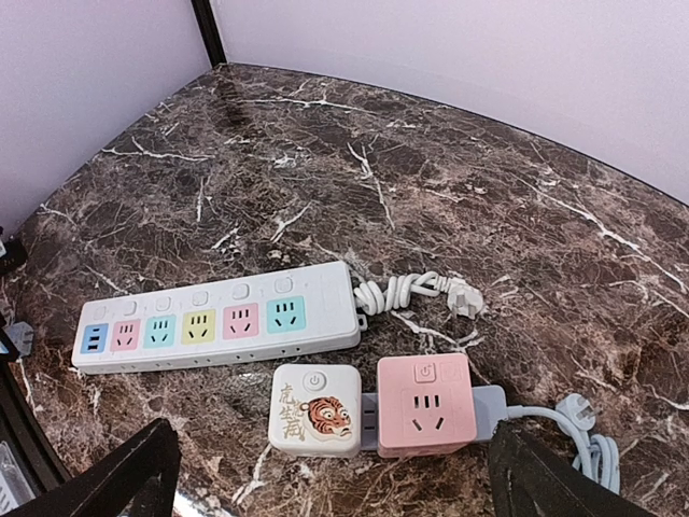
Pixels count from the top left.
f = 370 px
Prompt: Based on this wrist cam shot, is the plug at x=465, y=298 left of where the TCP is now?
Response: No

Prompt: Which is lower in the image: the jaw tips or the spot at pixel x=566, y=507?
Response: The spot at pixel x=566, y=507

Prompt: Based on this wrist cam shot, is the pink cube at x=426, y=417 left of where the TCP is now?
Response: No

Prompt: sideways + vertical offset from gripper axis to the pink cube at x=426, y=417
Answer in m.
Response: 0.054 right / 0.085 down

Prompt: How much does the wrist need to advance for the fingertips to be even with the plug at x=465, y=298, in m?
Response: 0.214

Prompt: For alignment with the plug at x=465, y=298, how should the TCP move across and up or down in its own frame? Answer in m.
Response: 0.119 right / 0.084 down

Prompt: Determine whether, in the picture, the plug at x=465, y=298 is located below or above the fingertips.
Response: Above

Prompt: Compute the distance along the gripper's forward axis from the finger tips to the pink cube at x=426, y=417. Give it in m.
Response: 0.081

